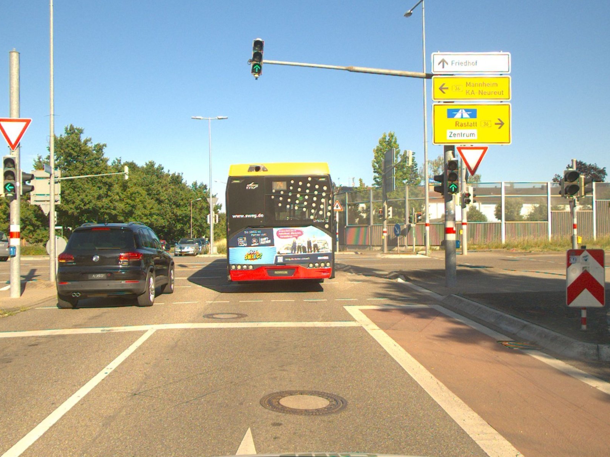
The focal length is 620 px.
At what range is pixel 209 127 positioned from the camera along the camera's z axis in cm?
4053

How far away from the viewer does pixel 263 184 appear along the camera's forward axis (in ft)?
45.7

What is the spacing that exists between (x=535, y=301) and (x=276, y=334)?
5583 mm

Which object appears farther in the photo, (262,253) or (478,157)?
(478,157)

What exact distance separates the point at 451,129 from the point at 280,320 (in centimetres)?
769

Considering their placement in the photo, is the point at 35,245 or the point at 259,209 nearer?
the point at 259,209

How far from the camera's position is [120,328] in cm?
974

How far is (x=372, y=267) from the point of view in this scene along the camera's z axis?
73.8 ft

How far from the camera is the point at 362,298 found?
13.7 m

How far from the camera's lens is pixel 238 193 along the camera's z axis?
14.0 metres

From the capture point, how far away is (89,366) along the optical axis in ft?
22.9

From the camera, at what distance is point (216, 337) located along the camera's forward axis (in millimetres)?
8730

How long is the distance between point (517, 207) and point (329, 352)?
56170 millimetres

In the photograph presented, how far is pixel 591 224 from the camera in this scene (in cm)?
5117

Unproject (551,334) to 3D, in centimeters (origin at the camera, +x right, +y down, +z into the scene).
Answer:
(340, 140, 856)

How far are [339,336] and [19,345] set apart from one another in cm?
442

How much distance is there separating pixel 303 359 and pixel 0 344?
14.8 feet

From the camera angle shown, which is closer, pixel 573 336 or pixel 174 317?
pixel 573 336

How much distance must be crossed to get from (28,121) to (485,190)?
41945mm

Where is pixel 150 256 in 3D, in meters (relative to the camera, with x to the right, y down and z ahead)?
(-3.10, 0.54, 12.26)

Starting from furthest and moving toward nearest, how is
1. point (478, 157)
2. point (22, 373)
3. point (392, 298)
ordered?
1. point (478, 157)
2. point (392, 298)
3. point (22, 373)

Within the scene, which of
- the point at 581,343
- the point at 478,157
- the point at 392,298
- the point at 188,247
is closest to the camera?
the point at 581,343

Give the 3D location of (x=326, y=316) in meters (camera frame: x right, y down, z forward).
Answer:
(0.38, 1.48, 10.81)
